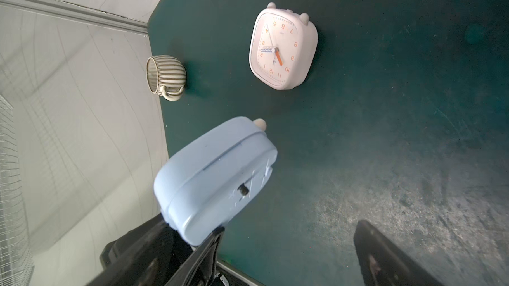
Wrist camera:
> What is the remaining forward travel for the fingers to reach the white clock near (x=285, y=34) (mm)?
207 mm
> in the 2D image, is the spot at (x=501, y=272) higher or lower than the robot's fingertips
lower
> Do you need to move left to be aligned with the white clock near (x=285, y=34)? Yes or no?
no
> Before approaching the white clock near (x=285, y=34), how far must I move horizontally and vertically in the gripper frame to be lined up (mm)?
right: 33 mm / up: 79 mm
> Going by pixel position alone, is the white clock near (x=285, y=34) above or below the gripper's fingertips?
above
